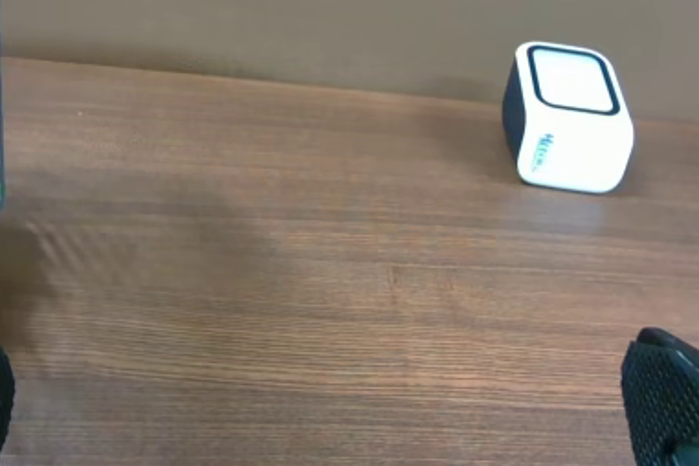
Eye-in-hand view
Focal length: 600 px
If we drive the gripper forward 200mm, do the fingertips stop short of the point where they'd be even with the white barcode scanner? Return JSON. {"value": true}
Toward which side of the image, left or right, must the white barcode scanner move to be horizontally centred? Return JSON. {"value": "left"}
